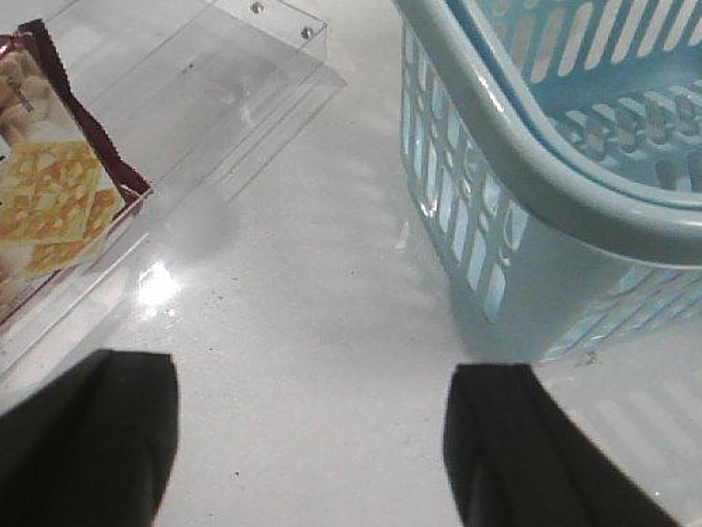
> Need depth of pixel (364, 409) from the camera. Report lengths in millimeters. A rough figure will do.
About 360mm from the camera.
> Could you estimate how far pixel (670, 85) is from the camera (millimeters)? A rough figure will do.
Roughly 476mm.
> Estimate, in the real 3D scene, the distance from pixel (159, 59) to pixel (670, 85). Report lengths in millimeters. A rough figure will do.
They're about 354mm apart.
